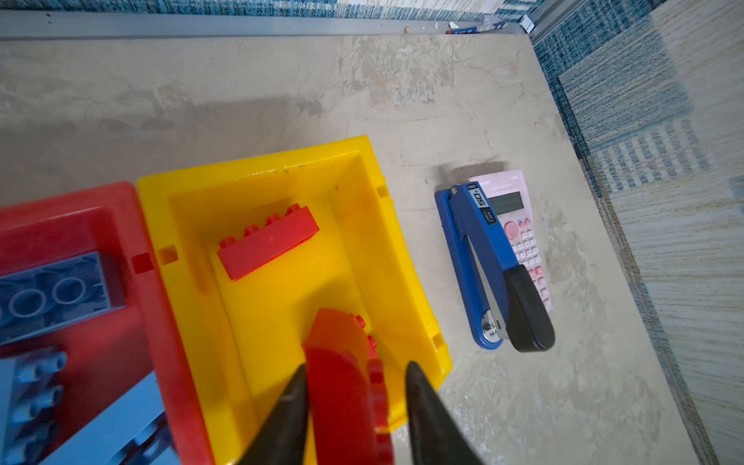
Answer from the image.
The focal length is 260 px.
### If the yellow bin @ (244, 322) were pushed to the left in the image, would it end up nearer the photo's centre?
No

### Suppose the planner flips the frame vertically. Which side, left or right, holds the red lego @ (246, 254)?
Left

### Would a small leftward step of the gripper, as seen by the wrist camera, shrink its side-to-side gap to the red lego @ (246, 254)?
Yes

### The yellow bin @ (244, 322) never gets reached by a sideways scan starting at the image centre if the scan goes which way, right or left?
Right

